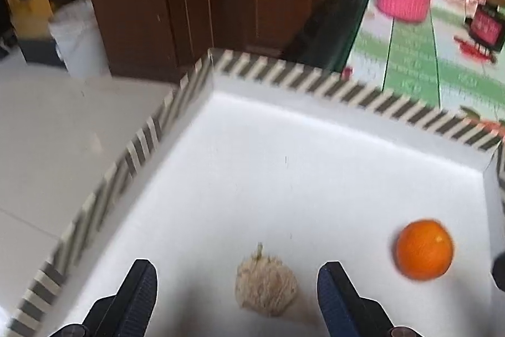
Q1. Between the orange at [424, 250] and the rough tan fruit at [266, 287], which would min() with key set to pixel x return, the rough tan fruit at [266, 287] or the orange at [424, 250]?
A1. the rough tan fruit

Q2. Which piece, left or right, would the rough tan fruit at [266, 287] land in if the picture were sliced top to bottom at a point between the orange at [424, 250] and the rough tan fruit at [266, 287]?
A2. left

